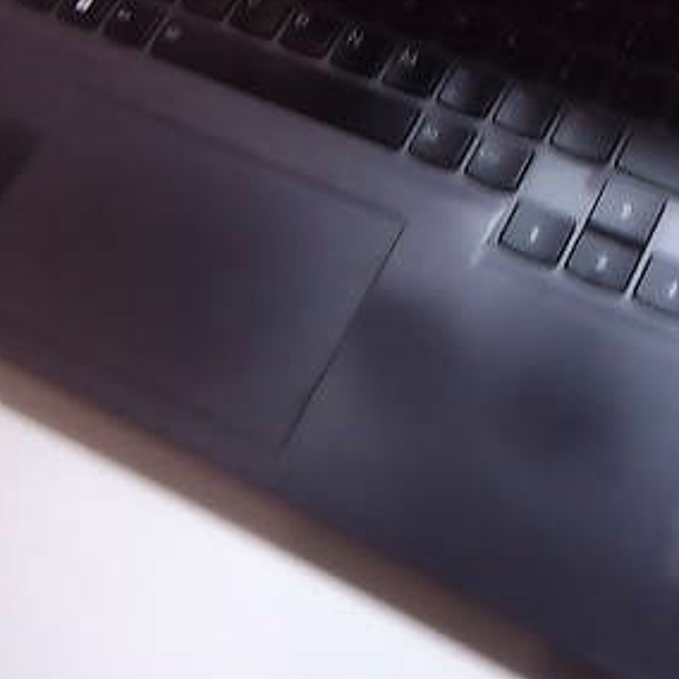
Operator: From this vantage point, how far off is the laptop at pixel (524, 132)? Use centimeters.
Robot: around 32.0 centimeters
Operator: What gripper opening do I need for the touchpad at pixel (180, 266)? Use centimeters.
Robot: around 8.0 centimeters
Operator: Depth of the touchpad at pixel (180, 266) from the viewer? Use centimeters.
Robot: around 31.7 centimeters
